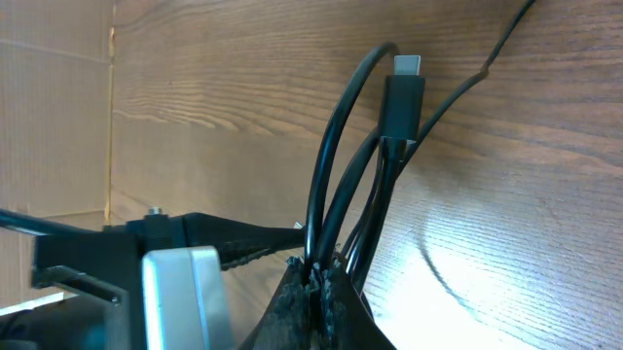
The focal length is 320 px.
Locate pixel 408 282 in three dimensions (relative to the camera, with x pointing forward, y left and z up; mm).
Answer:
(330, -105, -114)

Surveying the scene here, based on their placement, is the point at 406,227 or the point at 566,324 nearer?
the point at 566,324

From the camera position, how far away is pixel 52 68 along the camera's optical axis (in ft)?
2.32

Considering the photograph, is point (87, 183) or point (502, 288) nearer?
point (502, 288)

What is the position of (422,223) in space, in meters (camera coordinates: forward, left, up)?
(0.317, -0.115, -0.050)

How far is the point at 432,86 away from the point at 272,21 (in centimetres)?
24.9

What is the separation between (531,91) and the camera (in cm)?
25.6

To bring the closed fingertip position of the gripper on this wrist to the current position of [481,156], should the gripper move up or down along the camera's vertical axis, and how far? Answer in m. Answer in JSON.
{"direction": "up", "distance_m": 0.050}

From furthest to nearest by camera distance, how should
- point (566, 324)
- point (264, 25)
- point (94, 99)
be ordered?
1. point (94, 99)
2. point (264, 25)
3. point (566, 324)

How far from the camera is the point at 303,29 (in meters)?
0.40

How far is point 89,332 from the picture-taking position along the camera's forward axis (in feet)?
0.48

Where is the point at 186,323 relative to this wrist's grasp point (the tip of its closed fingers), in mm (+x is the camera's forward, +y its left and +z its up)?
(2, 38, -12)

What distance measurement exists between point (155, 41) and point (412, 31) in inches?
21.61

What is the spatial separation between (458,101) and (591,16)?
0.10 metres

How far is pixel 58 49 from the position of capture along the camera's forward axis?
71.0cm

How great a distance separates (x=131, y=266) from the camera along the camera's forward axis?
0.10 m

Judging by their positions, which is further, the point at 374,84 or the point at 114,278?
the point at 374,84

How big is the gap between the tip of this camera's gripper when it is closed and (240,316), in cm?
47.3

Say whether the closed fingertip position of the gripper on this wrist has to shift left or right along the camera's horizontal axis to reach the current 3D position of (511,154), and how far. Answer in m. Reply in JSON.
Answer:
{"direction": "right", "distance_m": 0.173}

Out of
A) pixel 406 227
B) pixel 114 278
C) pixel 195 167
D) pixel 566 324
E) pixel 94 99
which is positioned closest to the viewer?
pixel 114 278

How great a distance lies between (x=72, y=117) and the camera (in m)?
0.75

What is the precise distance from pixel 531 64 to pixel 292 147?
0.27 m

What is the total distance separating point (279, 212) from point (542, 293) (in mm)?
301

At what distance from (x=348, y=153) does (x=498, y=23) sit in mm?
187

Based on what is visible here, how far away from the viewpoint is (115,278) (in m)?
0.10

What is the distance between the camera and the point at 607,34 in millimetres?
227

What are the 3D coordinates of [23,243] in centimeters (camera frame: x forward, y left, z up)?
(73.1, 66.6, -16.4)
